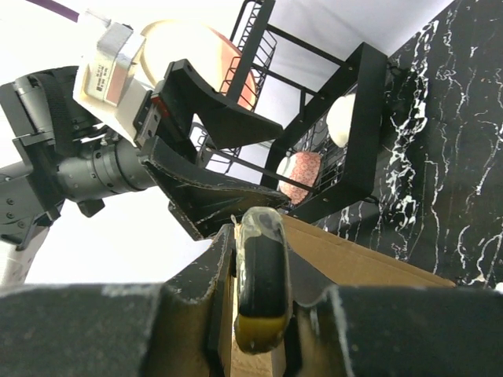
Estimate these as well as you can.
I need the width of the knife seen at (262, 275).
Answer:
1.3 cm
How long is the knife seen at (262, 275) from one end to the other?
[A] 7.1 cm [B] 1.0 cm [C] 2.0 cm [D] 3.7 cm
Answer:
[D]
Please compute the straight-line distance between the box seen at (357, 259) and the rack seen at (354, 133).
[A] 24.8 cm [B] 35.1 cm
Answer:
[A]
Is the rack seen at (354, 133) nearer to the camera than the knife seen at (262, 275), or the other way round?
[A] the knife [B] the rack
Answer:
[A]
